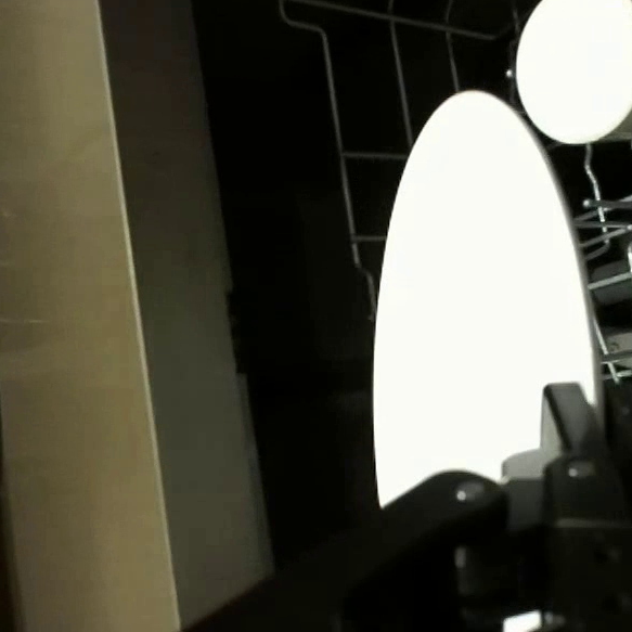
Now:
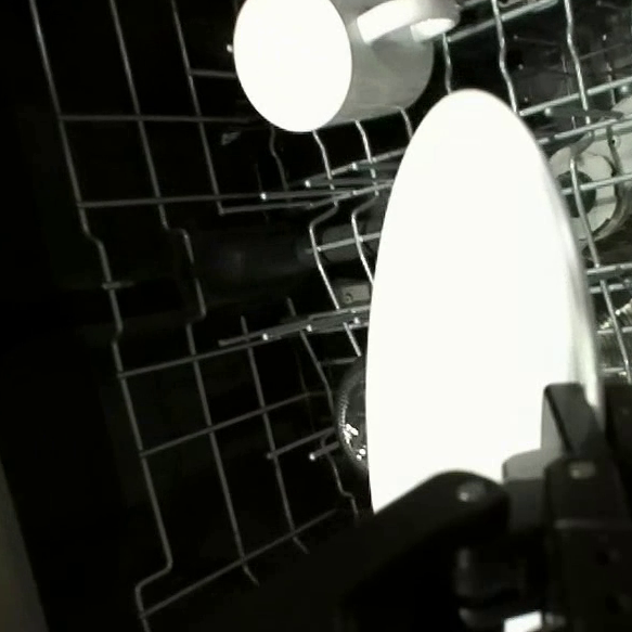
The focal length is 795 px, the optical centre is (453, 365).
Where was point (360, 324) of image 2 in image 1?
[631, 370]
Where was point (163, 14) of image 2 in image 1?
[440, 62]
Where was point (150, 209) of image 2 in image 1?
hidden
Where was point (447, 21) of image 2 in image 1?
out of view
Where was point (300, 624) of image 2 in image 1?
on the gripper
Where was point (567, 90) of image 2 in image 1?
out of view
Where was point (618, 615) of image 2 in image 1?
on the gripper
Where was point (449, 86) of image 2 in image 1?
out of view
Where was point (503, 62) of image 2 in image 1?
out of view
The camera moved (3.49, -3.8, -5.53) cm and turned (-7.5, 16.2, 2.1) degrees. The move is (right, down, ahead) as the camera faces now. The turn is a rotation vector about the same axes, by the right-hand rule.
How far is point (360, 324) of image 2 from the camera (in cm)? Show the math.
In image 1: (631, 370)
Lens distortion: small
Corrected for the turn = (631, 370) rotated by (7.5, -16.2, -2.1) degrees = (402, 263)
Shift in y = 263 - 324 = -61 px
Pixels from centre = 263 - 365 = -102 px
Depth = (focal length * move down - pixels from centre * move ahead) / shift = (795 * (-3.8) - (-102) * (-5.53)) / (-61) = (-3021 - 564.06) / (-61) = -3585.06 / (-61) = 58.8 cm
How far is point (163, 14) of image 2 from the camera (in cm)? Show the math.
In image 1: (440, 62)
Lens distortion: small
Corrected for the turn = (440, 62) rotated by (7.5, -16.2, -2.1) degrees = (184, -79)
Shift in y = -79 - 14 = -93 px
Pixels from centre = -79 - 365 = -444 px
Depth = (focal length * move down - pixels from centre * move ahead) / shift = (795 * (-3.8) - (-444) * (-5.53)) / (-93) = (-3021 - 2455.32) / (-93) = -5476.32 / (-93) = 58.9 cm
